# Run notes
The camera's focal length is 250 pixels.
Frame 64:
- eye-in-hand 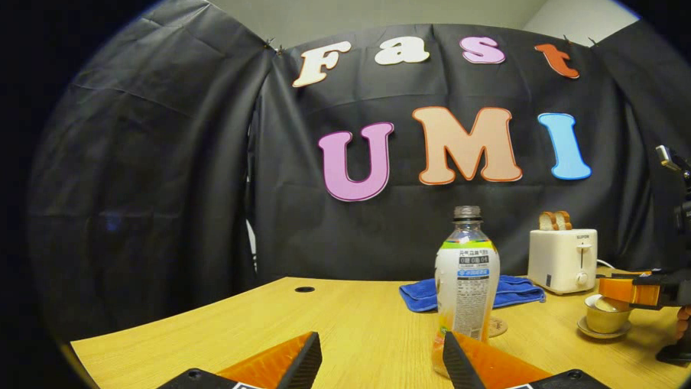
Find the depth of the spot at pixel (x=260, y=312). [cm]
Estimated at 41.5 cm.
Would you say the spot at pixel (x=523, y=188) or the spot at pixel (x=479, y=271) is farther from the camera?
The spot at pixel (x=523, y=188) is the more distant one.
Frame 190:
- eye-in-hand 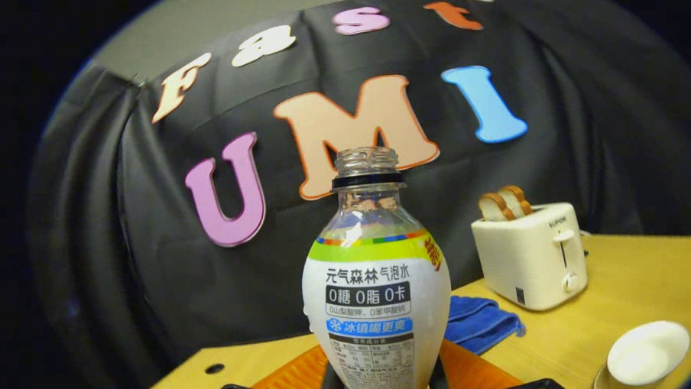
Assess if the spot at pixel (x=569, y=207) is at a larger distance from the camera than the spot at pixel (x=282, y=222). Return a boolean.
False
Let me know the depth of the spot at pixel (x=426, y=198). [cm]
It's roughly 53.6 cm from the lens.
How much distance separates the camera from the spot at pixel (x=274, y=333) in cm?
Looks like 53.7 cm.
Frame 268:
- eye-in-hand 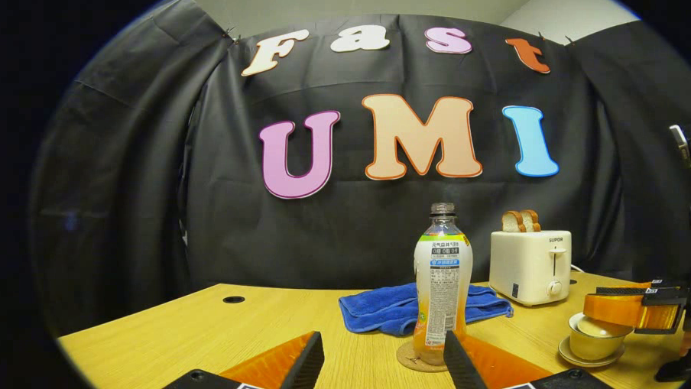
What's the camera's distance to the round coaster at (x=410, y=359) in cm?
21.8 cm from the camera.
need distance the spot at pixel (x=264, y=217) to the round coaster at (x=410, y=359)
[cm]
They're about 61.4 cm apart.
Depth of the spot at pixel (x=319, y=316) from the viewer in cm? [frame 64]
I'd estimate 39.9 cm.
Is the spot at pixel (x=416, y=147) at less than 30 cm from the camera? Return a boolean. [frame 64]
False
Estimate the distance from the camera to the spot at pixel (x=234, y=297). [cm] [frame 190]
Depth: 55.6 cm.
